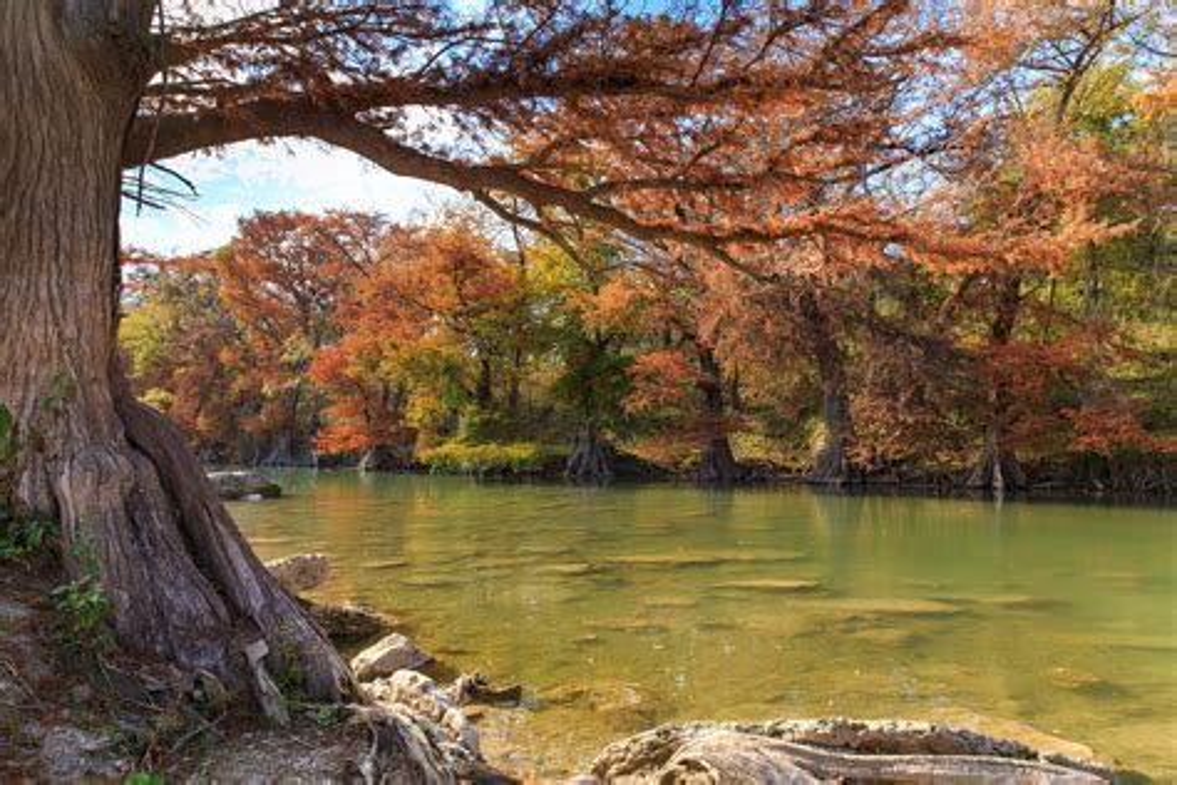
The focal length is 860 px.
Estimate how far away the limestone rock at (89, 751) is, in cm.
243.9
